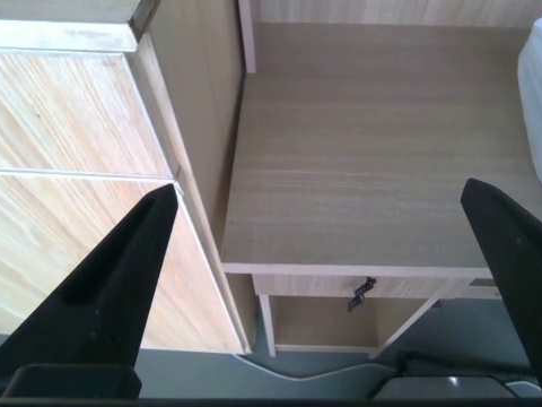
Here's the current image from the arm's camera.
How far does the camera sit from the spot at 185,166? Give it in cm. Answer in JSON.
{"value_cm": 35.1}
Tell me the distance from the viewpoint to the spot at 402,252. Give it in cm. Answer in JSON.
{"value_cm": 42.1}
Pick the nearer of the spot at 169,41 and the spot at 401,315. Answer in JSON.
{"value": "spot at 169,41"}
